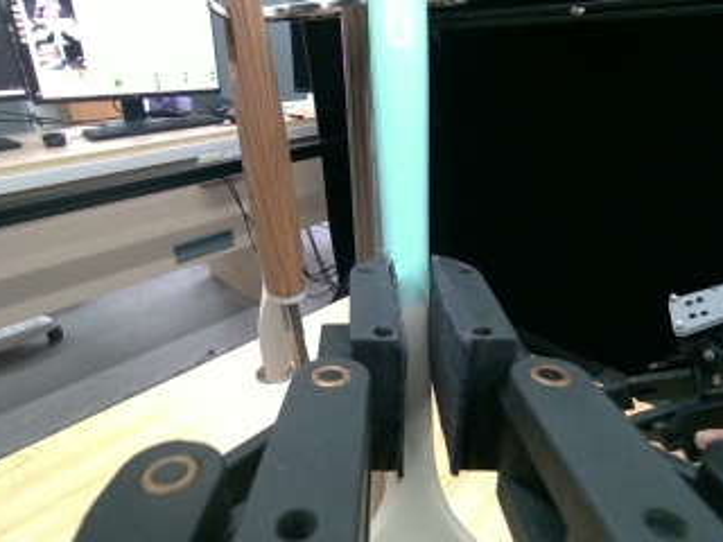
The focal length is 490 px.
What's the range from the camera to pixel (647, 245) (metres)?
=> Maybe 0.937 m.
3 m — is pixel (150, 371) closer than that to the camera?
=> Yes
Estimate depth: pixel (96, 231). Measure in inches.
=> Approximately 54.6 in.
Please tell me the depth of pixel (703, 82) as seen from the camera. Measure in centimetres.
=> Looks like 78.8 cm.
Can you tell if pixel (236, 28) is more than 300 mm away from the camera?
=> No
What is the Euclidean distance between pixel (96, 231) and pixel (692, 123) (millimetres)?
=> Approximately 1435 mm.
